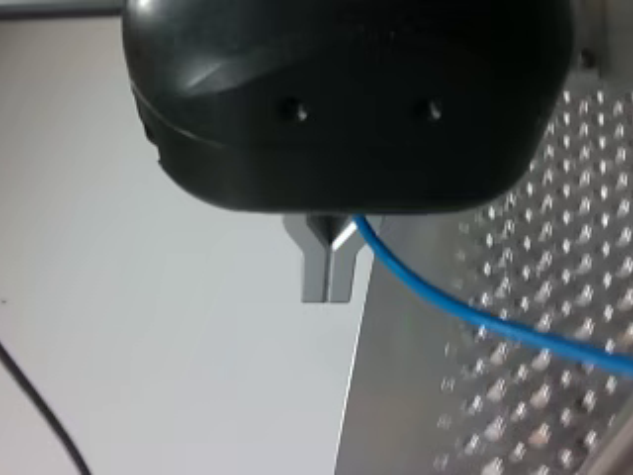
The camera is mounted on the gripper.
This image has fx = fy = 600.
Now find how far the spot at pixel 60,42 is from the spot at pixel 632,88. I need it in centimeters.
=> Looks like 184.1 centimeters.
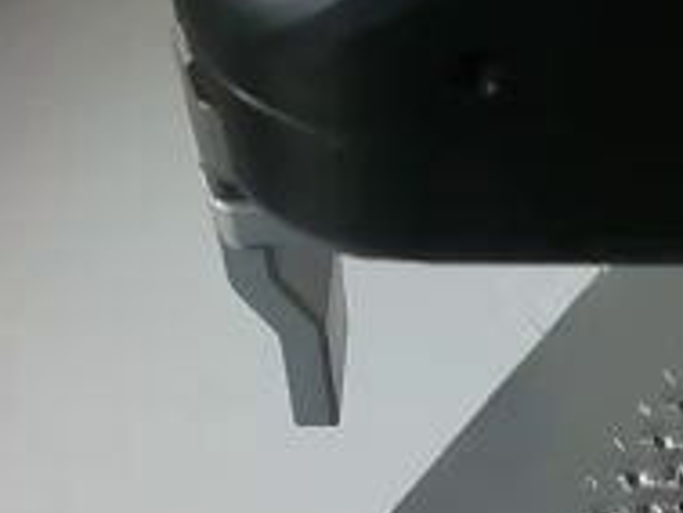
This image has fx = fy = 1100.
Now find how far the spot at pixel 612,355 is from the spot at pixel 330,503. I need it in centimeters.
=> Looks like 12.0 centimeters.
